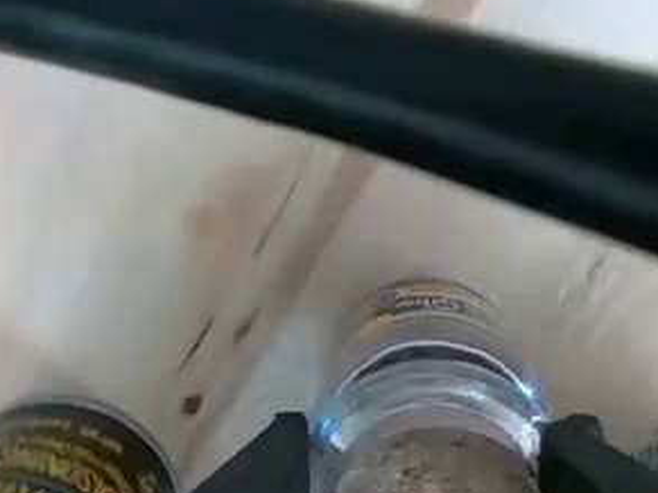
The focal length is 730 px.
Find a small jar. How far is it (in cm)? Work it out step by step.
Location: (428, 414)
Edges: (314, 438), (535, 451)
Size in pixels = sqrt((535 - 314)**2 + (451 - 438)**2) = 221 px
Actual size ~ 3.0 cm
Distance from the camera = focal length * actual size / size in pixels = 730 * 3.0 / 221 = 9.9 cm
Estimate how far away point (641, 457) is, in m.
0.16
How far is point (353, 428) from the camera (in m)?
0.10
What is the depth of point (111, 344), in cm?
15.6
